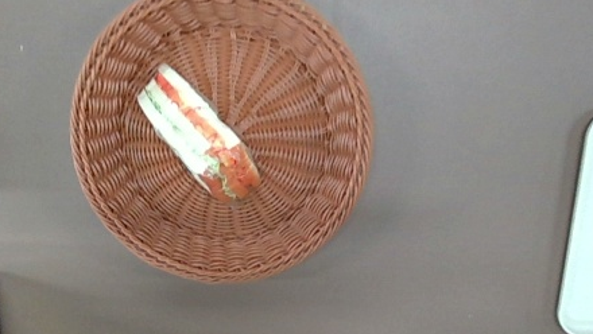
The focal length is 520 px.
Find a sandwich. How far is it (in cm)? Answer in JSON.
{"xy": [196, 129], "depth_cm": 45.7}
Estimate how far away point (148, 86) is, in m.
0.519
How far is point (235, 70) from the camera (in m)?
0.529
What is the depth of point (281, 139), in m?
0.546
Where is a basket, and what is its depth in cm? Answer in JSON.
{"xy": [302, 201], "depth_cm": 56.0}
